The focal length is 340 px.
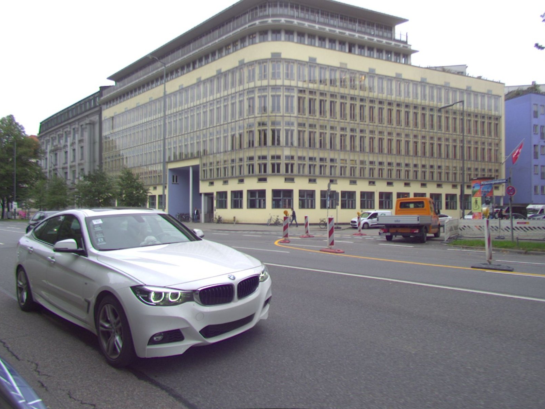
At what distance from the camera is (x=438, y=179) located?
41688 millimetres

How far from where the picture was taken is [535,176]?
47.8 metres

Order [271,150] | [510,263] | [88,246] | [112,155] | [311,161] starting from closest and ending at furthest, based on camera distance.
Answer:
[88,246]
[510,263]
[271,150]
[311,161]
[112,155]

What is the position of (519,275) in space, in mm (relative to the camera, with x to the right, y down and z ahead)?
(5508, 1531, 7517)

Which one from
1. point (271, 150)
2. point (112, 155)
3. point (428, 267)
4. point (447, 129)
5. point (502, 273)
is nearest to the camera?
point (502, 273)

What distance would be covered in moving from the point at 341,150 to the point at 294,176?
21.4 ft

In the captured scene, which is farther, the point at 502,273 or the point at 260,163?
the point at 260,163

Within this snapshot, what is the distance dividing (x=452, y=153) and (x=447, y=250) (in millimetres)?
32896

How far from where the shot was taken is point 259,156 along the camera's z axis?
115 ft

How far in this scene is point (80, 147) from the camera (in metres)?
66.1

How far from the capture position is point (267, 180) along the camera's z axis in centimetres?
3460

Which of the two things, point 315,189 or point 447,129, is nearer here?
point 315,189

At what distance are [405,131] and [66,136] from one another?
6761 cm

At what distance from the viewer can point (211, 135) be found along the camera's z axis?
133 feet

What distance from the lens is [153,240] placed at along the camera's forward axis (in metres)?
5.08

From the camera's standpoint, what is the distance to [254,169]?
40.0 metres

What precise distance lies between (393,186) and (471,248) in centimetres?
2541

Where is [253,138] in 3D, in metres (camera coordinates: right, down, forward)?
(-1.93, -6.60, 34.79)

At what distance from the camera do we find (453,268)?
8.59 metres

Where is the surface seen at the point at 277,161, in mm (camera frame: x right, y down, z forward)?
(556, -4224, 34489)

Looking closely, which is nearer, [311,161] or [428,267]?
[428,267]

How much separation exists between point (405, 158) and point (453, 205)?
367 inches

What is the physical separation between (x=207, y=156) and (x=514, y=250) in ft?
106
